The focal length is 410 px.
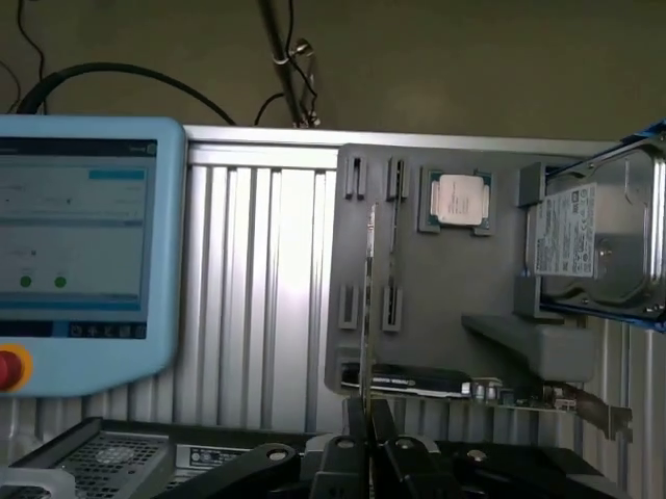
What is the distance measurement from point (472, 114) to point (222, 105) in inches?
29.97

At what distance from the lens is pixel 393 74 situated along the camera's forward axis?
1.244 meters

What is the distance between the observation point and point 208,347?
0.363 meters

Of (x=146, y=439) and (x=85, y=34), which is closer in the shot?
(x=146, y=439)

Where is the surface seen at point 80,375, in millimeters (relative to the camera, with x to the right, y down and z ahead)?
(-197, 95, 317)

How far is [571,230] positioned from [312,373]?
23.6 centimetres

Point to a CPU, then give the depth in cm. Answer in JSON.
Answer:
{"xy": [459, 198], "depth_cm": 34.6}

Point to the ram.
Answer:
[368, 303]

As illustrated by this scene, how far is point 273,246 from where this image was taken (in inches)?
14.53

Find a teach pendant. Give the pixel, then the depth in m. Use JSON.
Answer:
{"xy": [72, 251], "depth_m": 0.332}

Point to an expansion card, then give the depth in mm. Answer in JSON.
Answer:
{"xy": [437, 383], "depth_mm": 281}

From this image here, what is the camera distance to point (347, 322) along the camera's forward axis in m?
0.337

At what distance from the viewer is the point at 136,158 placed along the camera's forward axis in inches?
13.29

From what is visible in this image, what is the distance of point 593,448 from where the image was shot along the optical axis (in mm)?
362

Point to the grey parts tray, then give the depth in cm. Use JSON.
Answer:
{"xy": [437, 311], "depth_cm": 35.6}

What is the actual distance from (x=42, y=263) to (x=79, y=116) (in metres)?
0.125

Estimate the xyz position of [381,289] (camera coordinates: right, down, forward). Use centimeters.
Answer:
(4.2, 3.0, 35.3)

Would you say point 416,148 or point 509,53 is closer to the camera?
point 416,148

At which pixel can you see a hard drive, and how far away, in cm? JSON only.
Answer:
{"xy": [593, 239], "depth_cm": 26.0}

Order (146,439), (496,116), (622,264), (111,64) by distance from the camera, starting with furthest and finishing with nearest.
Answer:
1. (496,116)
2. (111,64)
3. (146,439)
4. (622,264)

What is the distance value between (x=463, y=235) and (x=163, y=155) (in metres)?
0.262

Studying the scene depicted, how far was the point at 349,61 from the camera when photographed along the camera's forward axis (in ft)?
4.085

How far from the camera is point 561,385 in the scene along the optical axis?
28.7 centimetres
